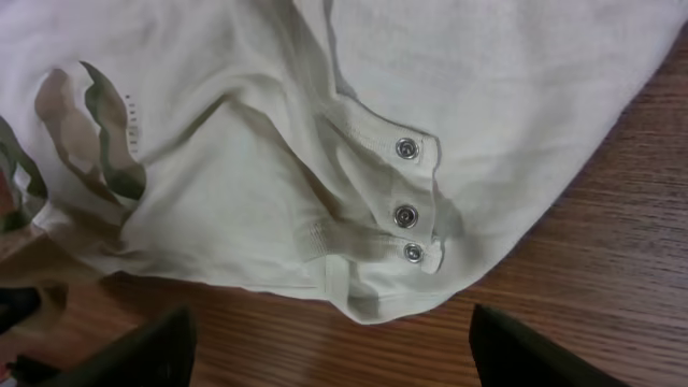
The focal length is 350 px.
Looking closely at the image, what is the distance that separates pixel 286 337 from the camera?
0.237 m

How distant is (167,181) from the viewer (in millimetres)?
198

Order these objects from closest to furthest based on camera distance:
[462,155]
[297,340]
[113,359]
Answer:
[113,359] < [462,155] < [297,340]

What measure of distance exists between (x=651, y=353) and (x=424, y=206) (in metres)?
0.117

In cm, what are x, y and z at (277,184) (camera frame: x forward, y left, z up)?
(17.2, 3.1, 0.4)

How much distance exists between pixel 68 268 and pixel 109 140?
0.393 ft

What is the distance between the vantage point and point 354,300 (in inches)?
7.20

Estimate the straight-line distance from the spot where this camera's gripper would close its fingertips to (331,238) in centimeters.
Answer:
7.5

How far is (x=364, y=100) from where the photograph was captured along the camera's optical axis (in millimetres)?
145

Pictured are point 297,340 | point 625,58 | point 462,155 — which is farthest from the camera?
point 297,340

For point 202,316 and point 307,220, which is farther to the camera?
point 202,316

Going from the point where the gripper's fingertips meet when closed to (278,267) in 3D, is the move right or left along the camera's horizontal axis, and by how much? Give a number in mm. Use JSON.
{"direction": "left", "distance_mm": 36}

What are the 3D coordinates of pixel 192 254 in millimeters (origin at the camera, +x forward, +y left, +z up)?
(225, 96, -40)

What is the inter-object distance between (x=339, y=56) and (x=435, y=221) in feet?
0.265

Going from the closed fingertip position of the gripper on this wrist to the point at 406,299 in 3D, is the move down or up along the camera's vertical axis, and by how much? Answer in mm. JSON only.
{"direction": "down", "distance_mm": 19}

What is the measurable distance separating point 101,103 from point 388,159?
16.9 centimetres

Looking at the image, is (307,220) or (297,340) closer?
(307,220)

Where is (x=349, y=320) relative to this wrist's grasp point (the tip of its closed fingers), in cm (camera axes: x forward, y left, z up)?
(11.3, -0.6, -4.2)

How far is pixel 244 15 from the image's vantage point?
144 millimetres

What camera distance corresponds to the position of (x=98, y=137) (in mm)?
211

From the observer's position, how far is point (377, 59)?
135 mm

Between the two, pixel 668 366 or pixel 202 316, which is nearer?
pixel 668 366

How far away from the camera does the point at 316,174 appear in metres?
0.163

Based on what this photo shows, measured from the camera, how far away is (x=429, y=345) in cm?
19.4

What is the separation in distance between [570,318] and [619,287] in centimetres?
2.5

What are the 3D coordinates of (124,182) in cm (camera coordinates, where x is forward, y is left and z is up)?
(21.9, 13.7, 0.6)

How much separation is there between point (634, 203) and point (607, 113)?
1.50 inches
